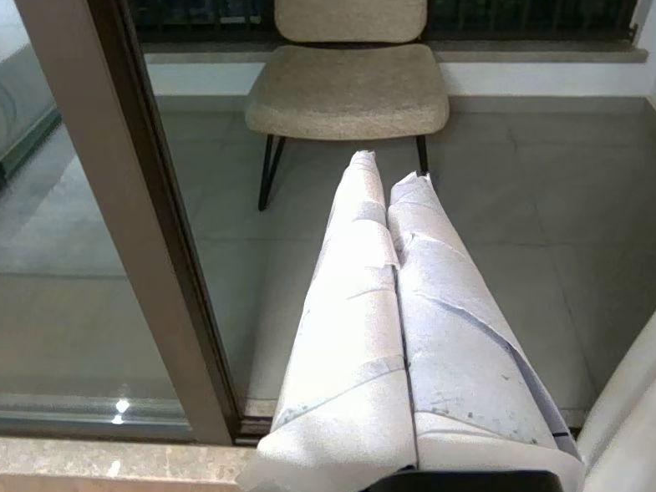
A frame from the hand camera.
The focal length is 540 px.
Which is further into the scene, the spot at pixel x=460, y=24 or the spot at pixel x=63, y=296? the spot at pixel x=460, y=24
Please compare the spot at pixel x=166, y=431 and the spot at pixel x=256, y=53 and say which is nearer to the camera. the spot at pixel x=166, y=431
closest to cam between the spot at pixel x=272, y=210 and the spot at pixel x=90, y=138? the spot at pixel x=90, y=138
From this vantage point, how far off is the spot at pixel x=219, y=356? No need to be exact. 1.2 m
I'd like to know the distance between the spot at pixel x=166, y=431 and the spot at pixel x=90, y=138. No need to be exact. 0.8 m
